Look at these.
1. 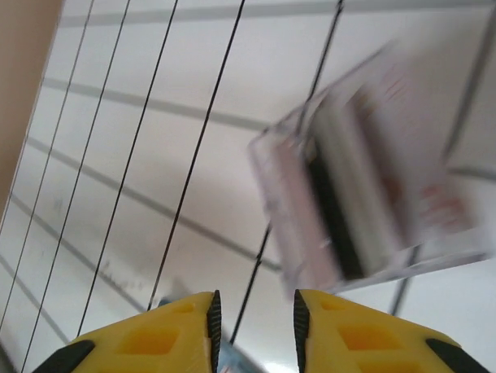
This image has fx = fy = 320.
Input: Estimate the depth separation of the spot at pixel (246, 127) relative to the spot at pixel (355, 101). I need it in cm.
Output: 10.1 centimetres
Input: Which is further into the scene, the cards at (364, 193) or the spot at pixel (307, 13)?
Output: The spot at pixel (307, 13)
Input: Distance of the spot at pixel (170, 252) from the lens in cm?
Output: 30.6 centimetres
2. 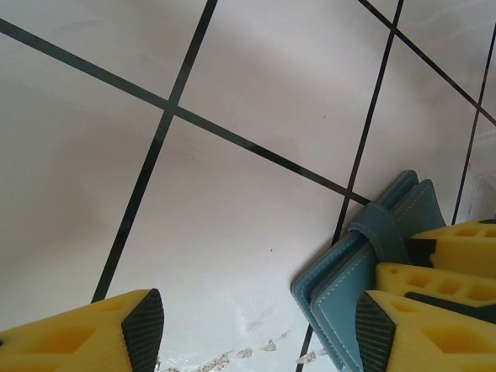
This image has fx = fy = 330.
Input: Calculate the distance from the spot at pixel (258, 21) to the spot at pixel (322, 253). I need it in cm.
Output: 11.3 centimetres
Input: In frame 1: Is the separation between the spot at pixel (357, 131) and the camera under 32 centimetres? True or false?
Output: True
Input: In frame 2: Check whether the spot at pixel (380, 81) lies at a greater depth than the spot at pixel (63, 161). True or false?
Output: True
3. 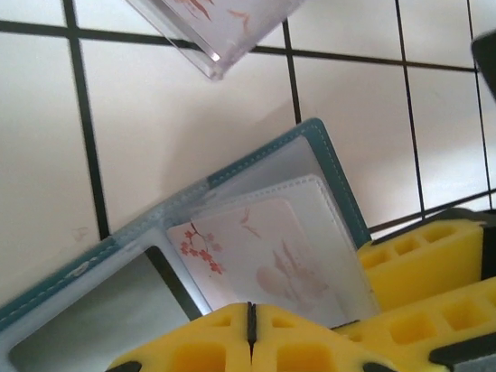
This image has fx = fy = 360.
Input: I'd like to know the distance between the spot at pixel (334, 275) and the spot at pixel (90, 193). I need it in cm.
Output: 8.7 centimetres
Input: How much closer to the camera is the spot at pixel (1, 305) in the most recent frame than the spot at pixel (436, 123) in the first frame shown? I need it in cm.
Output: 8.2 centimetres
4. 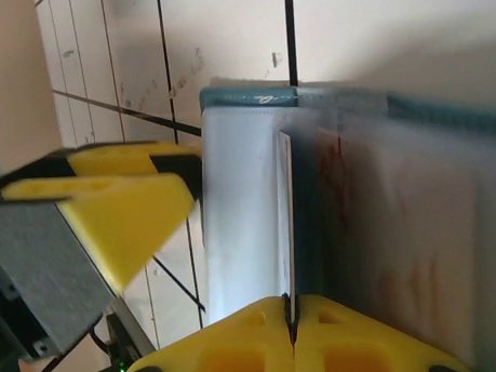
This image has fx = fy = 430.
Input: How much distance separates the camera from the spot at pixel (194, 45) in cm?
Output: 17.4 centimetres
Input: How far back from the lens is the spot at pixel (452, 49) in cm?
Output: 7.7 centimetres
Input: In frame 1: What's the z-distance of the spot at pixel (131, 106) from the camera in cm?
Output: 37.5 centimetres
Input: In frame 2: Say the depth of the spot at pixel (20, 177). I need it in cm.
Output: 10.5 centimetres
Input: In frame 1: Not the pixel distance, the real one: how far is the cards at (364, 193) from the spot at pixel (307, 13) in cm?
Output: 17.4 centimetres
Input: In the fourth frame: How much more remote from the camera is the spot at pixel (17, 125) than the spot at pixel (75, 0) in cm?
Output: 26.8 centimetres
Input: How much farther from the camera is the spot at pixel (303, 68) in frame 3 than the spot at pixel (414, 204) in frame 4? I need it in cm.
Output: 9.8 centimetres
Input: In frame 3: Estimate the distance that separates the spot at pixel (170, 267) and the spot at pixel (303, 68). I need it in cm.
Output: 11.9 centimetres
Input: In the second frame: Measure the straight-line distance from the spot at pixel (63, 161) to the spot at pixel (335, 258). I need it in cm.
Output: 12.3 centimetres
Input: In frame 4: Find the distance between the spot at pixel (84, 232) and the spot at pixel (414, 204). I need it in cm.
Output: 9.9 centimetres
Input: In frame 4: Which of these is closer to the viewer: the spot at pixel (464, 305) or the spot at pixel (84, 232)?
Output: The spot at pixel (464, 305)
